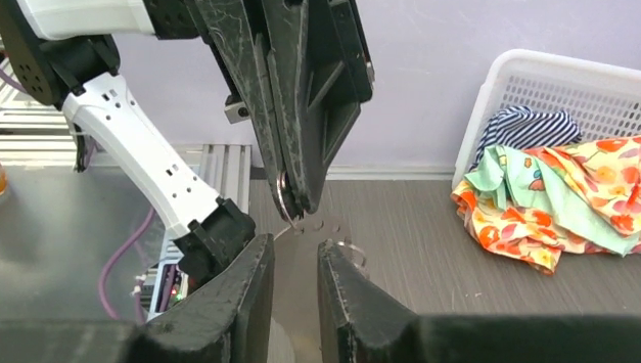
Between the spot at pixel (628, 47) and the spot at pixel (103, 165), what's the distance, in cm? I'd say 92.2cm.
The spot at pixel (97, 83) or the spot at pixel (628, 47), which one's closer? The spot at pixel (97, 83) is closer to the camera.
The spot at pixel (481, 92) — depth, in cm? It's roughly 70.8cm from the lens.
the depth at the spot at pixel (517, 265), in cm? Its depth is about 68.9cm.
Quick one: depth of the spot at pixel (402, 196), in cm? The depth is 77.9cm.
